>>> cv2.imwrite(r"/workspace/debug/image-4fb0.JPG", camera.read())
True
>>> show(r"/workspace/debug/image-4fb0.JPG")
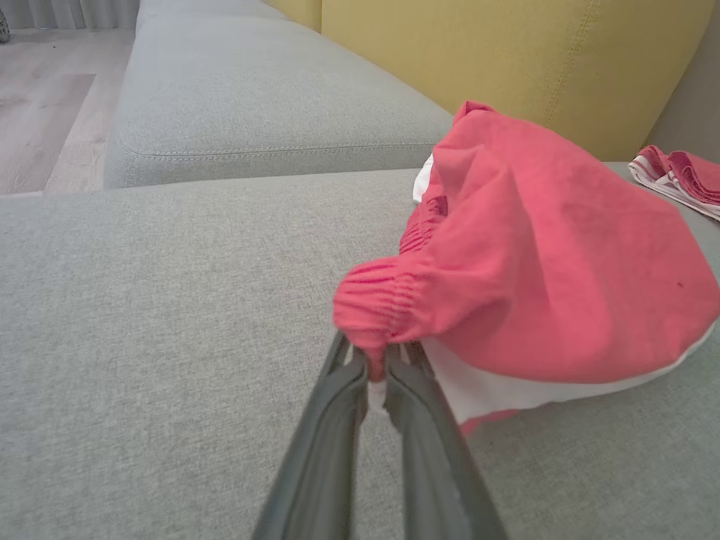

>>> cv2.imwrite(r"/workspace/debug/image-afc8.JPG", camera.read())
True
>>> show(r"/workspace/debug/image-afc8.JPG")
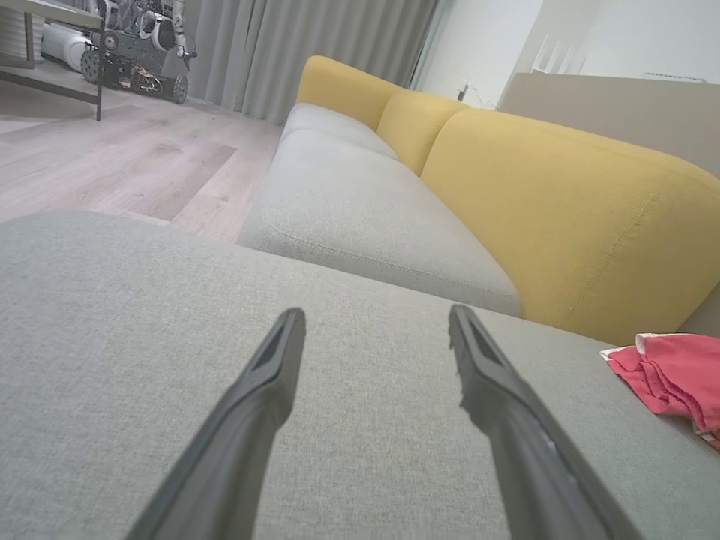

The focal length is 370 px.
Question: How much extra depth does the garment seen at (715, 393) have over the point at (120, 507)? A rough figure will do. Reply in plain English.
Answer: The distance from the camera to the garment seen at (715, 393) exceeds that to the point at (120, 507) by 205 mm.

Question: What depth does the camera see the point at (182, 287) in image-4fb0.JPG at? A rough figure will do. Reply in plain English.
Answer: The depth at the point at (182, 287) in image-4fb0.JPG is 201 mm.

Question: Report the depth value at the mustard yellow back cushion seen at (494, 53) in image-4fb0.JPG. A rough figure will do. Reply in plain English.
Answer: The range from the camera to the mustard yellow back cushion seen at (494, 53) in image-4fb0.JPG is 613 mm.

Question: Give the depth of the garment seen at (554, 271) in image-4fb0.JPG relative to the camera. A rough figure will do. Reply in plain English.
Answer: In camera coordinates, the garment seen at (554, 271) in image-4fb0.JPG has a depth of 138 mm.

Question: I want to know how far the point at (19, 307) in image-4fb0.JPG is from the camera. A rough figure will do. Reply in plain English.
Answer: The range from the camera to the point at (19, 307) in image-4fb0.JPG is 183 mm.

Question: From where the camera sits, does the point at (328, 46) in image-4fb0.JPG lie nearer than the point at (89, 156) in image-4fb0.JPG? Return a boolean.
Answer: True

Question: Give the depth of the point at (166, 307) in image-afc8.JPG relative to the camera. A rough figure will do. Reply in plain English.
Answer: From where the picture was taken, the point at (166, 307) in image-afc8.JPG is about 295 mm away.

